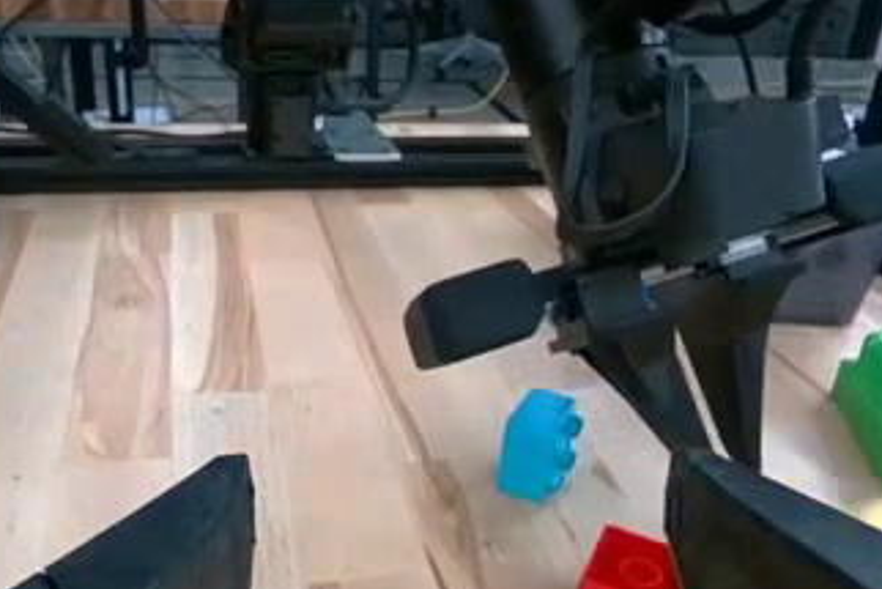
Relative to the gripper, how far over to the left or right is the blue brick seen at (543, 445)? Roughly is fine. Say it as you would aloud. five centimetres to the right
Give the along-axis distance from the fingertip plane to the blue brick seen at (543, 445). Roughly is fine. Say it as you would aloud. twenty-one centimetres
